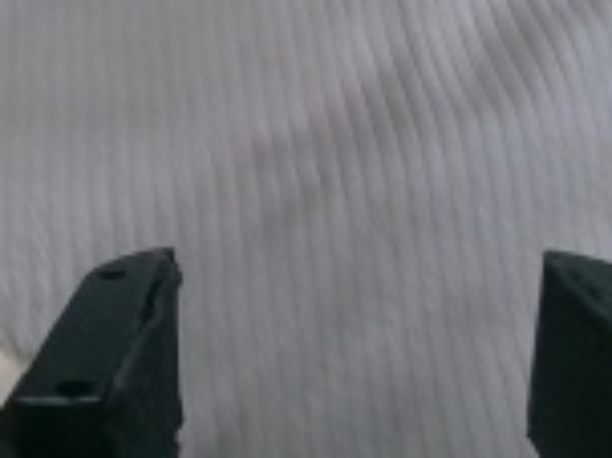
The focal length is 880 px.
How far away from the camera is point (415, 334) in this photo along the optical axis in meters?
0.127

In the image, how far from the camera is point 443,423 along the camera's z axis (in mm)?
121

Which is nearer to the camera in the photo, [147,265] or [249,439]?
[147,265]

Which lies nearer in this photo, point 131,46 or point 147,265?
point 147,265

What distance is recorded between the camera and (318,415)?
0.121 meters

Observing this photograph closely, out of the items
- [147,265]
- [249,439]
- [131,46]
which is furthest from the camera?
[131,46]

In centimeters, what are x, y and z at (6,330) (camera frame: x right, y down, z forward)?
(-4.4, 1.5, 12.5)

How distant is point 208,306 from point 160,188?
0.022 m

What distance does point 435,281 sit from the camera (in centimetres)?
13.2

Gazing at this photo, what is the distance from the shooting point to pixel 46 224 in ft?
0.440

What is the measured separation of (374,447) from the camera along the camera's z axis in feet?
0.390

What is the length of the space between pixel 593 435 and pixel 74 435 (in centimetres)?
4.9

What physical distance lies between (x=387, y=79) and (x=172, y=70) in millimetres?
36

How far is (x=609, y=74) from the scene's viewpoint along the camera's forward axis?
15.2 cm

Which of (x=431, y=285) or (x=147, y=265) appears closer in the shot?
(x=147, y=265)

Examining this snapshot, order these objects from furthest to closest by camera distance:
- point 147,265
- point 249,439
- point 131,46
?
1. point 131,46
2. point 249,439
3. point 147,265

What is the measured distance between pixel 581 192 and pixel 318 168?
0.041 m

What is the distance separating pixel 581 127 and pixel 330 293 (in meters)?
0.051

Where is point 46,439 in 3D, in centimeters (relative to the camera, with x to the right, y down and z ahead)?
(-2.1, 1.7, 6.9)

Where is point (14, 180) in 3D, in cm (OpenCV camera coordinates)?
(-4.6, -0.8, 13.8)

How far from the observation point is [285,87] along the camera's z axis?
5.86 inches

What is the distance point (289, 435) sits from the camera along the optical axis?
0.392 ft

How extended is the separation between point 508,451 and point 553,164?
0.048 m
